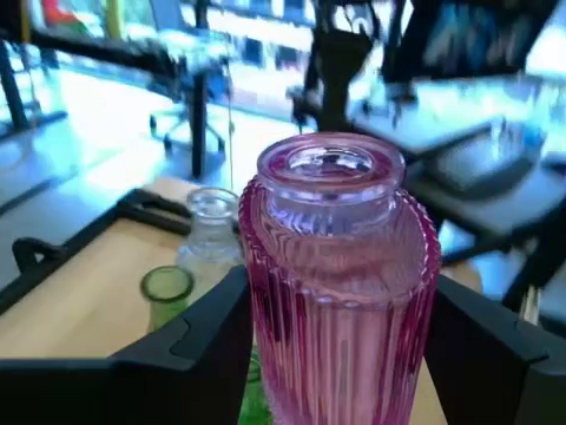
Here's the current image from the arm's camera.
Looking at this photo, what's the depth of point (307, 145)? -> 105 millimetres
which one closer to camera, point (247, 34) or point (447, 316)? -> point (447, 316)
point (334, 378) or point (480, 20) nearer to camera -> point (334, 378)
